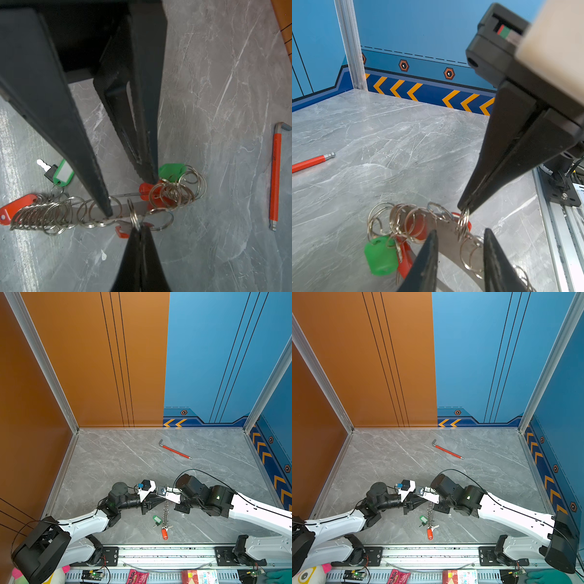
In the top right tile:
1. Would the green-tagged key at 380,254 make it through a 0.39 inches-wide passage? Write 1 for yes and 0 for no.
0
2. Where along the depth axis is the green-tagged key at 380,254, counting from the camera? Tell me briefly.
5.2 inches, roughly.
